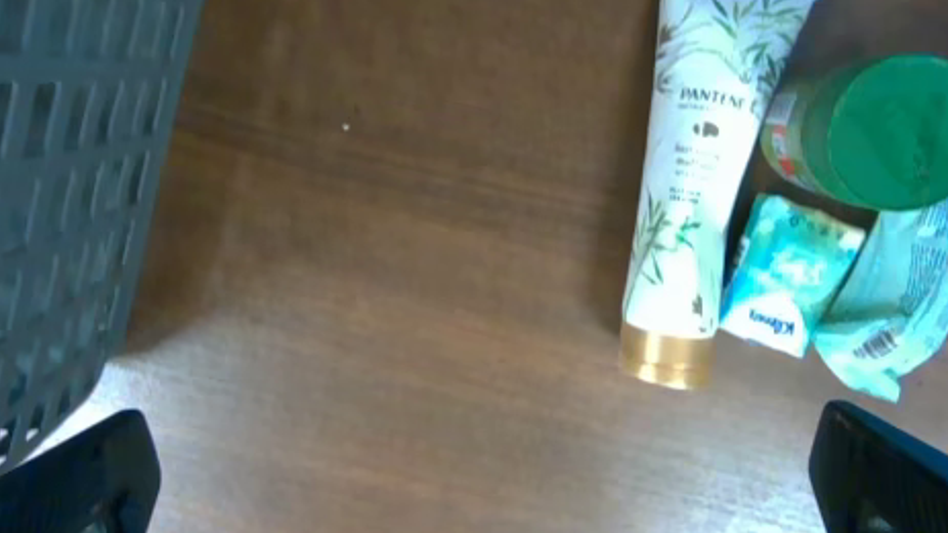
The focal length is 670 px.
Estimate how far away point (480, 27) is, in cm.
35.7
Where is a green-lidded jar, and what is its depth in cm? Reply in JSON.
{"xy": [877, 128], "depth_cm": 27.4}
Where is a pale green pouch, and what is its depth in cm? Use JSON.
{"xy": [930, 251], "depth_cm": 32.8}
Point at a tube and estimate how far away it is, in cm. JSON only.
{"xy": [736, 13], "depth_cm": 32.6}
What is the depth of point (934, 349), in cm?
33.6
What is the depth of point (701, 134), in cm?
32.2
